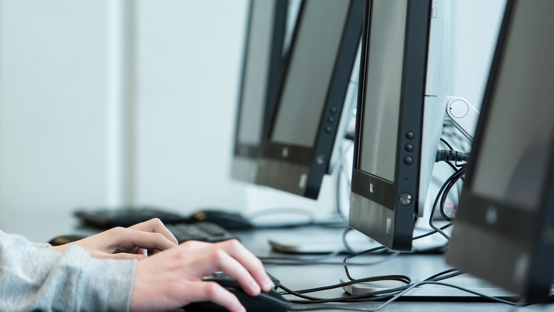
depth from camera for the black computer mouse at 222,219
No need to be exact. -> Close to 1.50 meters.
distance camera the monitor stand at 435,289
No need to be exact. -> Looks like 0.91 meters.
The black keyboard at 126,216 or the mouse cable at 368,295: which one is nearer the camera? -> The mouse cable, by the look of it.
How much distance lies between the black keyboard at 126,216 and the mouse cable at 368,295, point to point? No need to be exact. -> I'd say 0.72 meters.
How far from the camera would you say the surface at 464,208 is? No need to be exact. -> Roughly 0.80 meters.
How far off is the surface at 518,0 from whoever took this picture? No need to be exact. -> The surface at 518,0 sits about 0.79 meters away.
